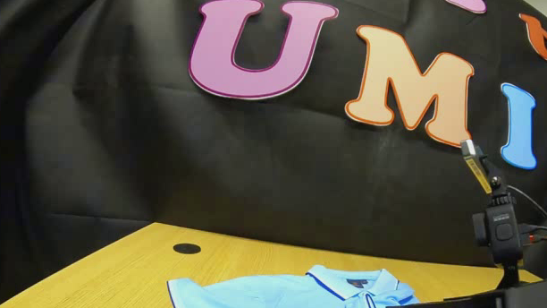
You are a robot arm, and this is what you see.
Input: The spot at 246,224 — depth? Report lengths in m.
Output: 0.648 m
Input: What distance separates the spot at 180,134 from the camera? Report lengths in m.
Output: 0.658 m
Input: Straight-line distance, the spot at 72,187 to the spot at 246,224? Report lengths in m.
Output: 0.486 m
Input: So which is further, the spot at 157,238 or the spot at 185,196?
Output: the spot at 185,196
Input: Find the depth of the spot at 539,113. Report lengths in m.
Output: 0.571 m
